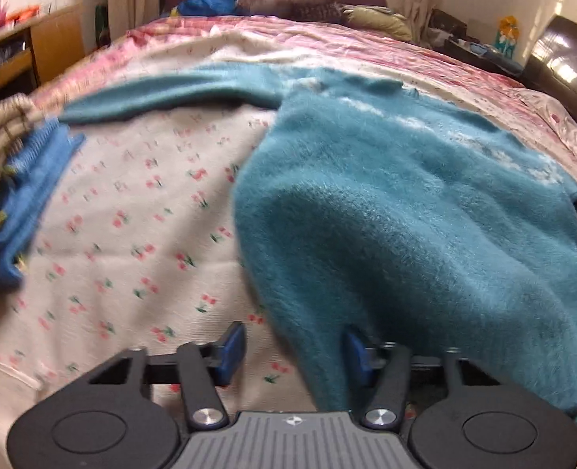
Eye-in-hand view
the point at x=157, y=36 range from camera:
27.4 in
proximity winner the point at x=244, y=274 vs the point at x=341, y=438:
The point at x=341, y=438
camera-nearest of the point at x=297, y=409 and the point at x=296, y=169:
The point at x=297, y=409
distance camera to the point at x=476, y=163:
11.0 in
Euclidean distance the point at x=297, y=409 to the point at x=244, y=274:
3.4 in
